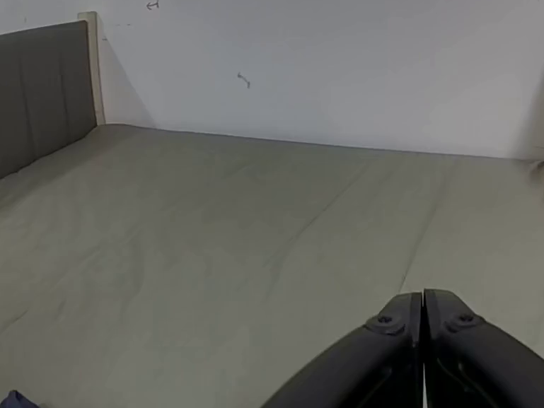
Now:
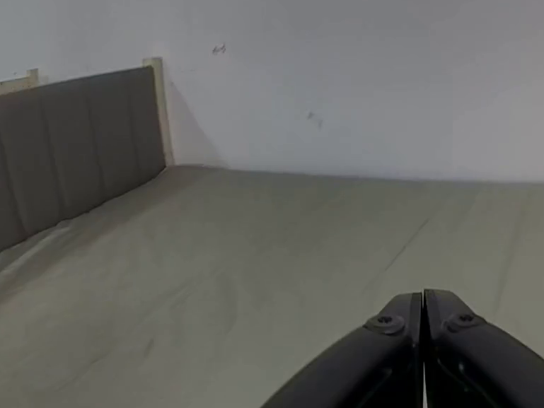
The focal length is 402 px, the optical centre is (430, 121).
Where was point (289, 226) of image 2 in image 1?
[208, 189]
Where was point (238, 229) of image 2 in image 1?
[157, 190]
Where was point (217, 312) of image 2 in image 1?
[127, 275]
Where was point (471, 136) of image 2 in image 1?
[400, 104]
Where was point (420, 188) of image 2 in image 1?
[345, 155]
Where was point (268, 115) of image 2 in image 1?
[198, 75]
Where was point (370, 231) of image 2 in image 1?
[287, 197]
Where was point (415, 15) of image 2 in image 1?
out of view
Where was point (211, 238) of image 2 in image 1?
[130, 199]
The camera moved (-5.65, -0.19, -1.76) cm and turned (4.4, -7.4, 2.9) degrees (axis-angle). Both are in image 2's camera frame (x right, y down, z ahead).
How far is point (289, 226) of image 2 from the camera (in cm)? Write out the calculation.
Match in image 1: (208, 189)
Lens distortion: too large to triangulate
Depth: about 85.5 cm
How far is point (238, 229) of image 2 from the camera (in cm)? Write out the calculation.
Match in image 1: (157, 190)
Lens distortion: too large to triangulate
Depth: about 82.6 cm
